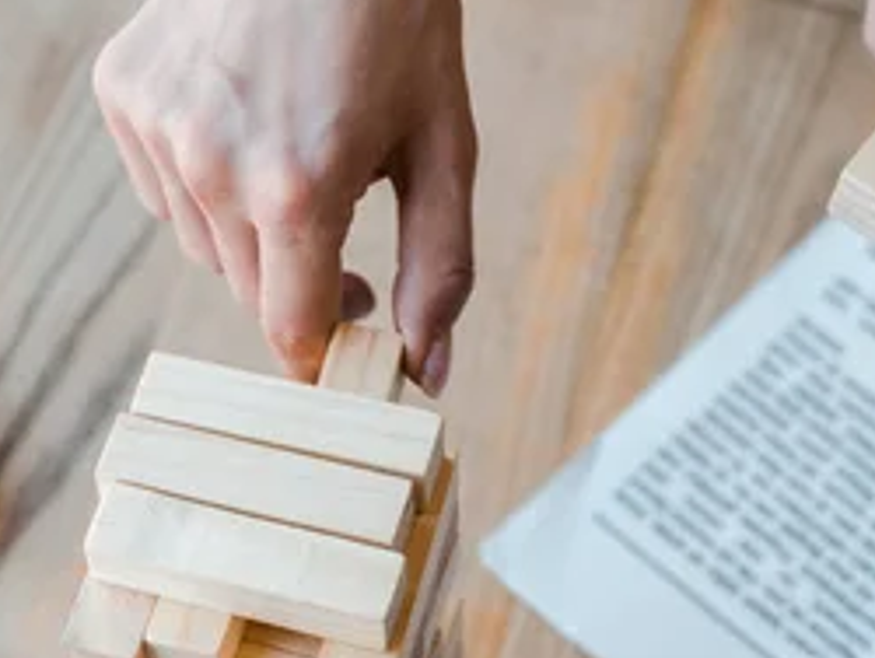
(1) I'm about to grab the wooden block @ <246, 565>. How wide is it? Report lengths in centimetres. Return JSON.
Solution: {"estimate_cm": 2.1}
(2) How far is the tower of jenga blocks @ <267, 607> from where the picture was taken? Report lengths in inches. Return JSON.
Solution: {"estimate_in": 28.5}
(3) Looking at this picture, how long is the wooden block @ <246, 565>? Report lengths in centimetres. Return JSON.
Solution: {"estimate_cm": 6.8}
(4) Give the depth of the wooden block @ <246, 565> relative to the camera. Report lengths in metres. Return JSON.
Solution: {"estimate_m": 0.721}
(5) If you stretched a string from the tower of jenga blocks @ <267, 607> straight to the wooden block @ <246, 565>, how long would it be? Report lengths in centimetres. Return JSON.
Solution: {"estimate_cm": 1.0}
